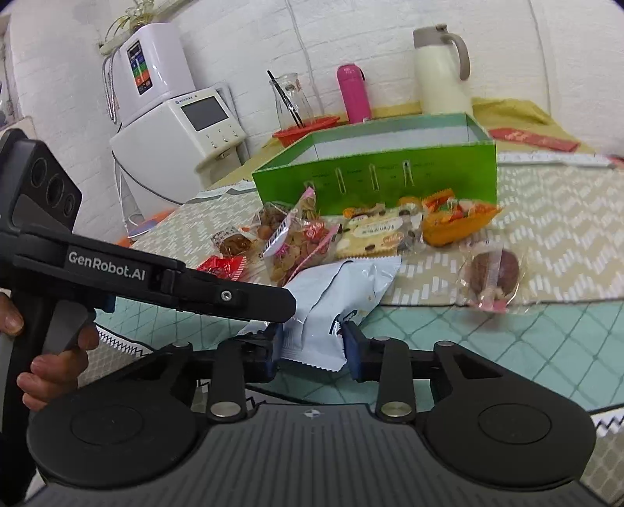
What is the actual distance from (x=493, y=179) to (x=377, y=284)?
0.607ft

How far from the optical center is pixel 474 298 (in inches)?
6.18

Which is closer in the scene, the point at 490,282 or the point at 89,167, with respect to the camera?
the point at 490,282

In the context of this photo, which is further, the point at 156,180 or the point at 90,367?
the point at 156,180

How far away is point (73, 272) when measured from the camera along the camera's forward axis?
0.077 m

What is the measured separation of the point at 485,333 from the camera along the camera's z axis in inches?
5.93

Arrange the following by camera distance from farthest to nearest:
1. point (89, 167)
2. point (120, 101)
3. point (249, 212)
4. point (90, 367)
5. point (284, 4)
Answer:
1. point (89, 167)
2. point (120, 101)
3. point (284, 4)
4. point (249, 212)
5. point (90, 367)

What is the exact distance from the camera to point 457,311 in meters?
0.172

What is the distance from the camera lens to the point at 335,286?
0.164 meters

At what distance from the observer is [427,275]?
21.0cm

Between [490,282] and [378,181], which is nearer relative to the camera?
[490,282]

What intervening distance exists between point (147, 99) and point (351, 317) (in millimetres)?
928

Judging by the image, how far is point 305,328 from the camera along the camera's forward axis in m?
0.149

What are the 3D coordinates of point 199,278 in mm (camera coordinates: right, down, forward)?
(-44, 9, 107)

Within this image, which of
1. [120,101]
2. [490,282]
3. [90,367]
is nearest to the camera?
[490,282]

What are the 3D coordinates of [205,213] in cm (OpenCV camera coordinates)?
(-18.9, -7.0, 48.7)

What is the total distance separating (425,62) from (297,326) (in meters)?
0.663

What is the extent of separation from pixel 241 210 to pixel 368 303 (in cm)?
33.8

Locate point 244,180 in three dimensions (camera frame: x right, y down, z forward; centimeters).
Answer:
(-14.6, -15.7, 59.9)

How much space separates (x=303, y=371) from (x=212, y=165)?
0.798 m

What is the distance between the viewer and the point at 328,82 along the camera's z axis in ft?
2.395

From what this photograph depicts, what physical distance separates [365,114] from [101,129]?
100.9 centimetres

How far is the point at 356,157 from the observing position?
28.6cm
